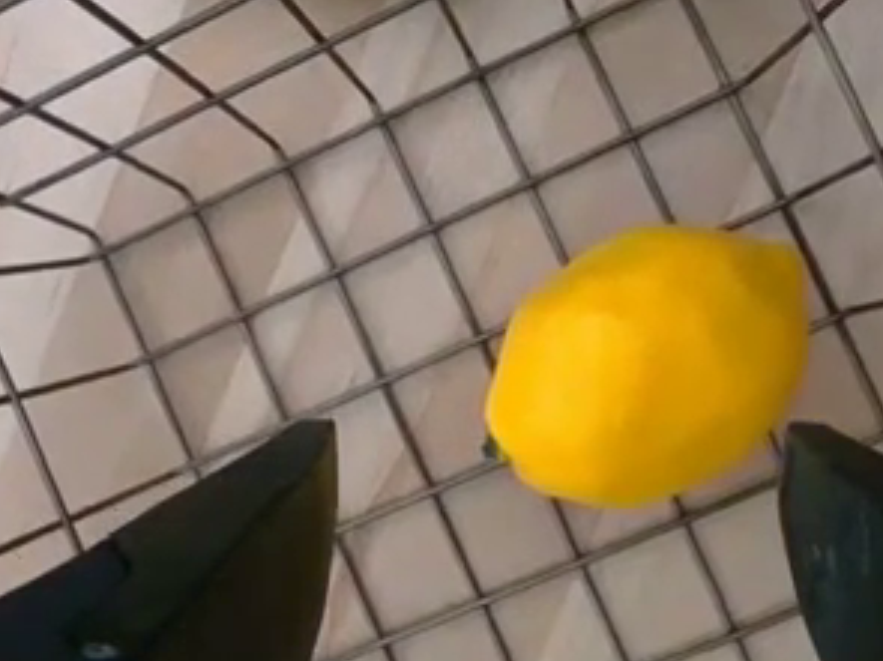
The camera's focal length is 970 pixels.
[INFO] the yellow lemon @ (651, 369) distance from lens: 18 cm
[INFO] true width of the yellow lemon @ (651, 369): 6 cm
